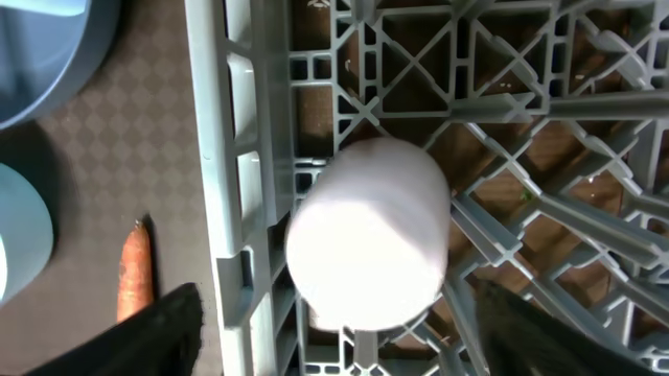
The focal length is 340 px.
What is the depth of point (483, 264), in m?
0.20
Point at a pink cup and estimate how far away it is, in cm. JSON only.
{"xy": [372, 235], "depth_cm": 11.1}
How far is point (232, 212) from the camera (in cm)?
12.6
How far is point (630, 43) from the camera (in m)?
0.17
